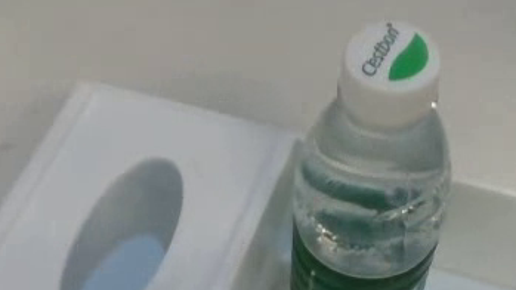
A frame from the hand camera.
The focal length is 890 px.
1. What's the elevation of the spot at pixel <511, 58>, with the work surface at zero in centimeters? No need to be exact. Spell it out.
zero centimetres
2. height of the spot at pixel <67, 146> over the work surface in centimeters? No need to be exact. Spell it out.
eight centimetres
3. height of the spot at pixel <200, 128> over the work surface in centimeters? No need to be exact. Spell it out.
eight centimetres
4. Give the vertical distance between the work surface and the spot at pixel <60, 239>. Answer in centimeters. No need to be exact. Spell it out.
eight centimetres
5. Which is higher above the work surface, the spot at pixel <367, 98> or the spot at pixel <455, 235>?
the spot at pixel <367, 98>
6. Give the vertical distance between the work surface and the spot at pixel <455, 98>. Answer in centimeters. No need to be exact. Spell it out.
zero centimetres
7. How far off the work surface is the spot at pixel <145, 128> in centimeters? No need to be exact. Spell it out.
eight centimetres
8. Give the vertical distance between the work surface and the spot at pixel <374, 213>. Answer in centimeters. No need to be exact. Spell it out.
thirteen centimetres
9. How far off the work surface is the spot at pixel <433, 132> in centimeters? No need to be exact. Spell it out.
sixteen centimetres
